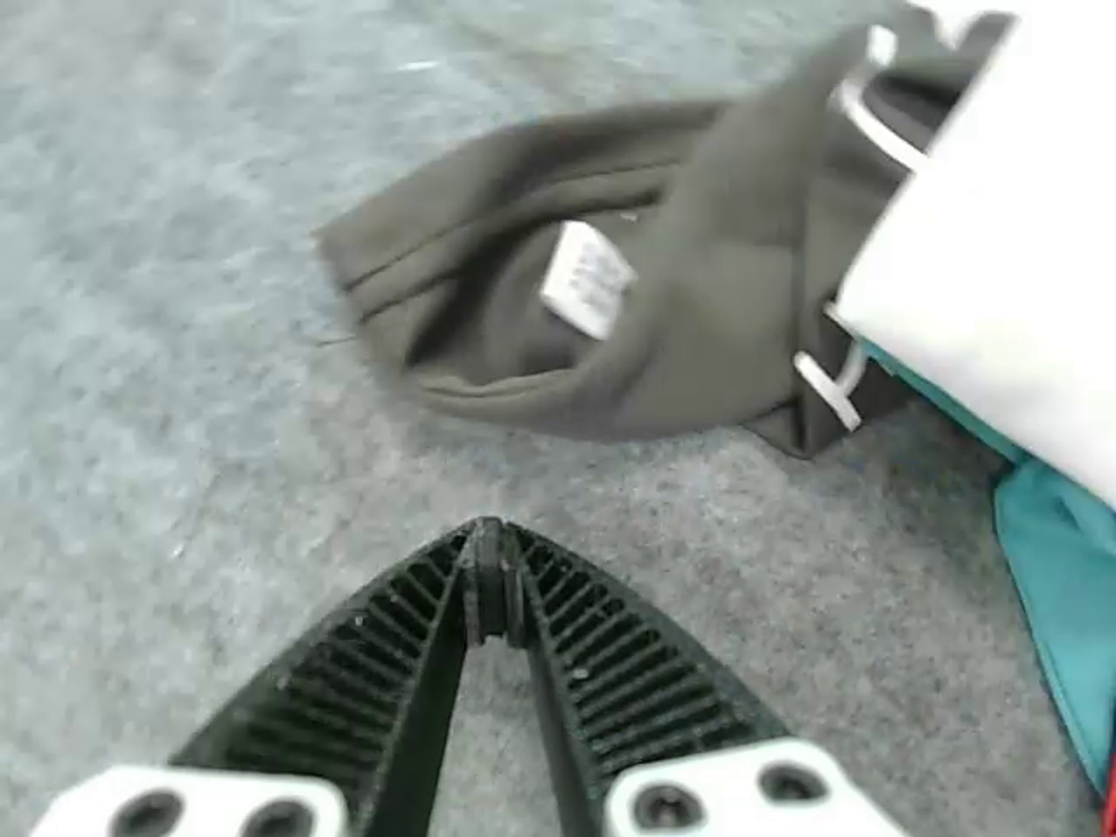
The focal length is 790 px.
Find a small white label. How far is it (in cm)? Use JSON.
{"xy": [586, 279], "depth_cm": 12.5}
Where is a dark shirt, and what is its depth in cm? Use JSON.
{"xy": [663, 313], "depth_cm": 13.1}
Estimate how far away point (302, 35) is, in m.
0.150
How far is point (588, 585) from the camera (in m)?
0.110
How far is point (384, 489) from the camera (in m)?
0.145
